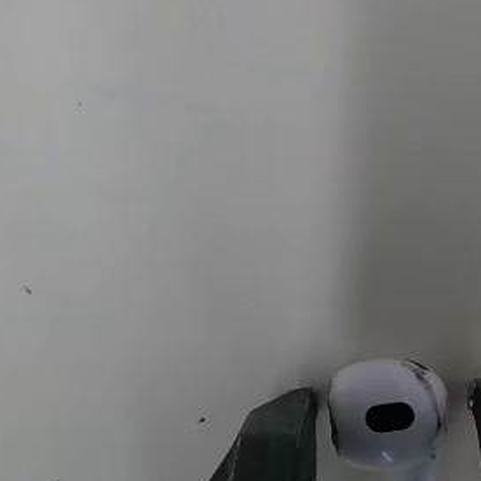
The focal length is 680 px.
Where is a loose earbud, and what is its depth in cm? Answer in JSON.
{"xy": [384, 413], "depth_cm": 9.3}
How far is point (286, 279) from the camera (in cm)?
9.3
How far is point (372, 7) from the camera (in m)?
0.08
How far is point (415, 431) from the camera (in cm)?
9.3
